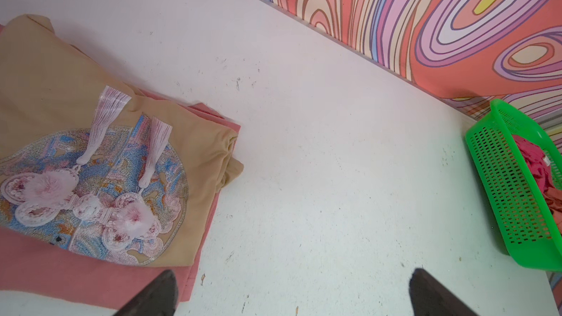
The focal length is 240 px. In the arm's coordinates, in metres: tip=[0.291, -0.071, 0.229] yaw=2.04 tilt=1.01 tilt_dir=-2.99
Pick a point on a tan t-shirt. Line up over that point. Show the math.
Tan t-shirt: pixel (42, 87)
Spot straight below the gripper: (203, 282)
Offset right in the image ~ -0.171 m
Offset up in the image ~ 0.147 m
Image right, in the arm's axes = (cos(yaw), sin(yaw)) = (cos(2.04), sin(2.04)) = (-0.452, 0.892)
Image up, in the arm's axes = (-sin(yaw), cos(yaw)) = (-0.892, -0.452)
Move = offset right * image right + offset up * image up = -0.171 * (-0.452, 0.892) + 0.147 * (-0.892, -0.452) = (-0.054, -0.219) m
New position = tip + move = (0.291, -0.071) + (-0.054, -0.219) = (0.237, -0.290) m
Distance to move = sqrt((-0.054)**2 + (-0.219)**2) = 0.226 m
Lined up before moving (within 0.02 m)? 0.226 >= 0.02, so no
